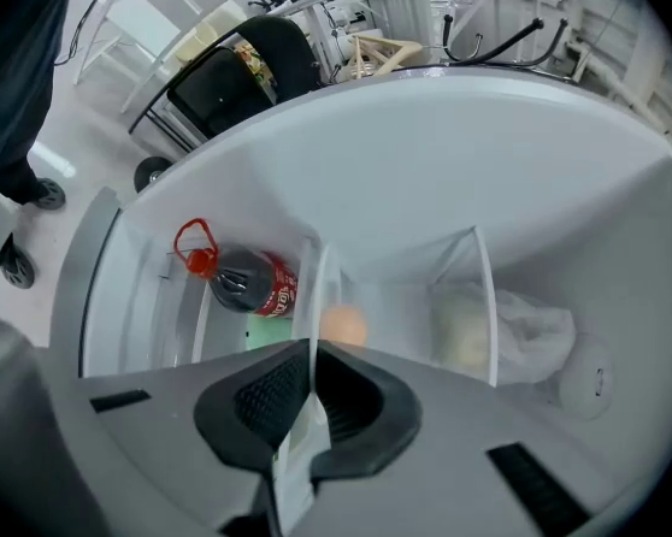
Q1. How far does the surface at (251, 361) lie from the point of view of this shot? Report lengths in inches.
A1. 3.0 inches.

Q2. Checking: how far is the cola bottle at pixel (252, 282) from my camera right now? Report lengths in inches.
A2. 9.5 inches.

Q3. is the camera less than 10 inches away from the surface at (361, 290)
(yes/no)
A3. No.

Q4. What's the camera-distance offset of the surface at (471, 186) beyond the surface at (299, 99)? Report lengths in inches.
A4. 1.3 inches.

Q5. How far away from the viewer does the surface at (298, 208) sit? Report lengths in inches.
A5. 6.7 inches.

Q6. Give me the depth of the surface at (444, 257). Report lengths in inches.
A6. 10.1 inches.

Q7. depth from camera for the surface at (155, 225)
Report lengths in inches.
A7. 8.0 inches.

